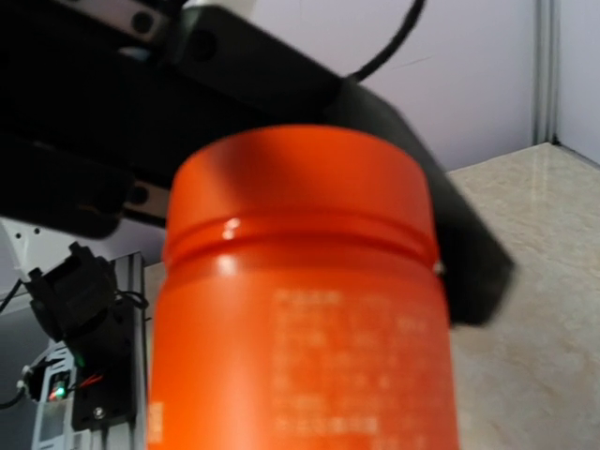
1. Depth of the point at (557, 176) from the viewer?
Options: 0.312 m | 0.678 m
0.678 m
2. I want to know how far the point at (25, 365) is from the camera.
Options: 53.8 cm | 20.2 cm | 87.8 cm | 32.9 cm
53.8 cm
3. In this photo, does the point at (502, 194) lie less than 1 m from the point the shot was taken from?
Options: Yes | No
Yes
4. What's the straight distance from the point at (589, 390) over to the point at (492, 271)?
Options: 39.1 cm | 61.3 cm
39.1 cm
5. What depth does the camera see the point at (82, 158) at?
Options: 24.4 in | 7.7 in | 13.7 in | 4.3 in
4.3 in
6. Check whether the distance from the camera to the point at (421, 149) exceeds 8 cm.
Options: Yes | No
Yes
